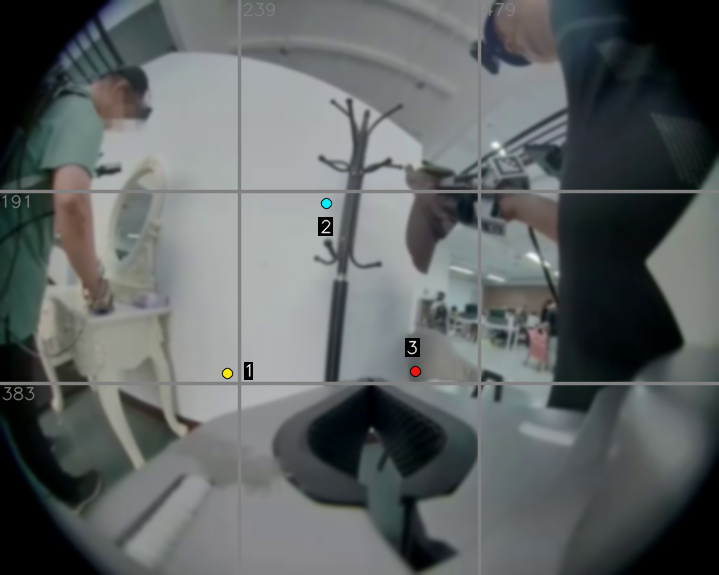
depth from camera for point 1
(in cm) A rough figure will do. 63 cm
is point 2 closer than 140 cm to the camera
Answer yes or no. yes
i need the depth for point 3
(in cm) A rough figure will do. 73 cm
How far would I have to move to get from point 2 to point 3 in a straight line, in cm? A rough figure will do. 93 cm
